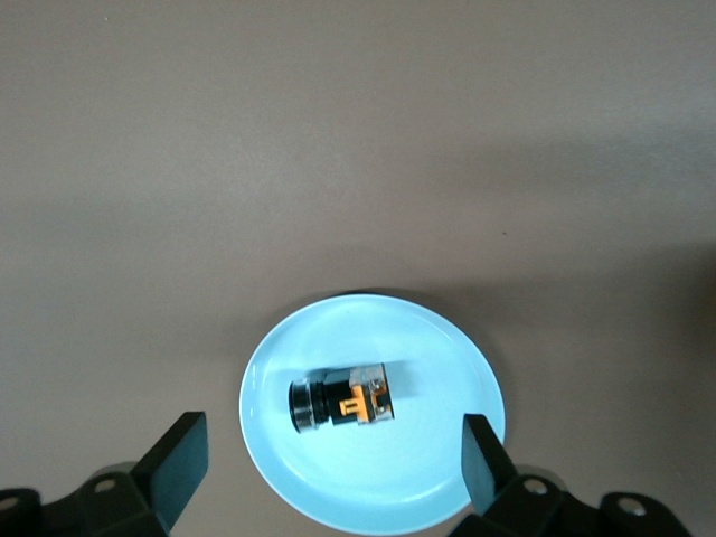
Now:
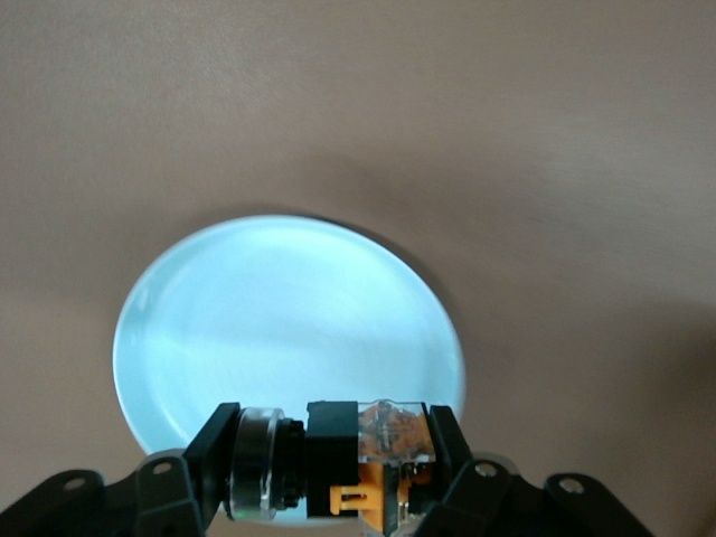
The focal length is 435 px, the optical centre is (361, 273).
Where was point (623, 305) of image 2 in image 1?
[605, 272]
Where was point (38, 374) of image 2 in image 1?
hidden
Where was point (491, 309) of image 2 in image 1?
[497, 312]
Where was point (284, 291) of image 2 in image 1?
[339, 352]
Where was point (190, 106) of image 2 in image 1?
[238, 253]
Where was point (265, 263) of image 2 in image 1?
[319, 337]
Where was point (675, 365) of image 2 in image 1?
[679, 304]
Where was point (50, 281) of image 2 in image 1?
[190, 396]
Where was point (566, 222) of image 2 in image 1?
[524, 228]
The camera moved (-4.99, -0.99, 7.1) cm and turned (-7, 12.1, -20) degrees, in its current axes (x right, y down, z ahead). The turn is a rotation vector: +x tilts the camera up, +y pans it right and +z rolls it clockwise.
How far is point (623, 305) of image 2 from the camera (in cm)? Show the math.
In image 1: (605, 272)
Lens distortion: small
Corrected for the turn = (605, 272) rotated by (7, -12.1, 20) degrees = (493, 283)
Disparity in x = 493 − 623 = -130 px
Pixels from centre = 493 − 361 = 132 px
Depth = (focal length × move right − pixels from centre × move ahead) / disparity = (435 × (-4.99) − 132 × 7.1) / (-130) = (-2170.65 − 937.2) / (-130) = -3107.85 / (-130) = 23.9 cm
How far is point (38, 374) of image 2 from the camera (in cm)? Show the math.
In image 1: hidden, so can't triangulate
Estimated depth ≈ 24.7 cm
